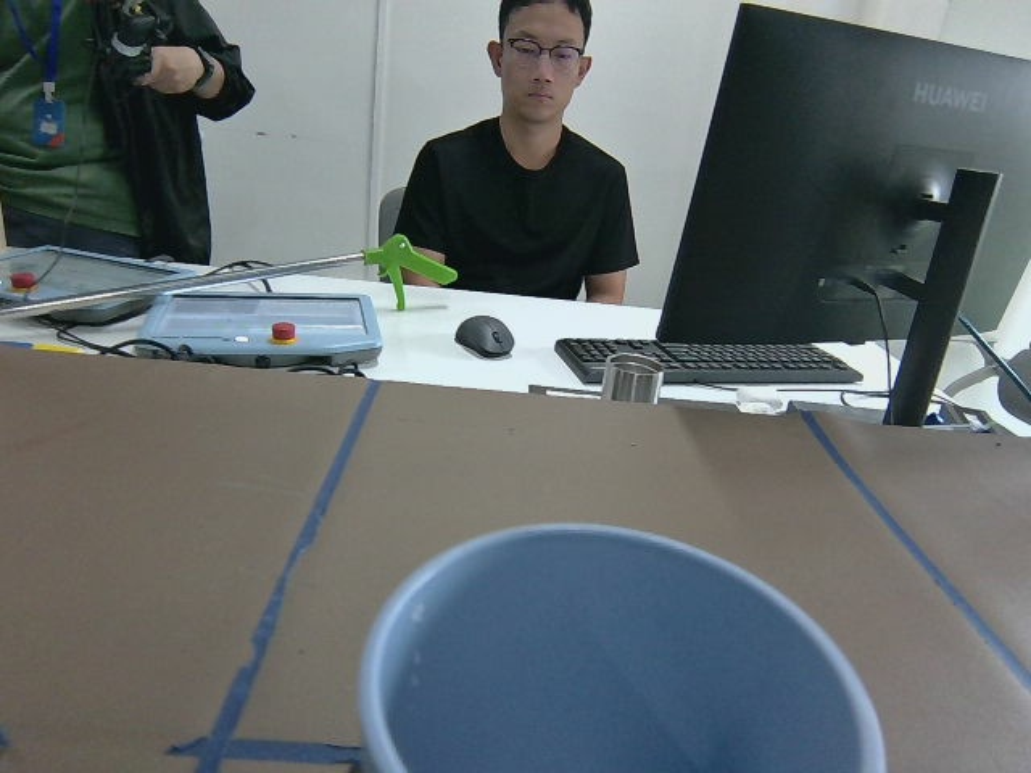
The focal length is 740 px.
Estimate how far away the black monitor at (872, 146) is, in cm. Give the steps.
Physical size ≈ 30.7 cm
Edges: (833, 340), (896, 34)
Size in the image = √((896 - 833)² + (340 - 34)²) = 312 px
Depth = focal length × physical size / size in the image = 740 × 30.7 / 312 = 72.8 cm
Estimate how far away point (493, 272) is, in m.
1.524
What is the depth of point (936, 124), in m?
0.743
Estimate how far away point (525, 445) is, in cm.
58.6
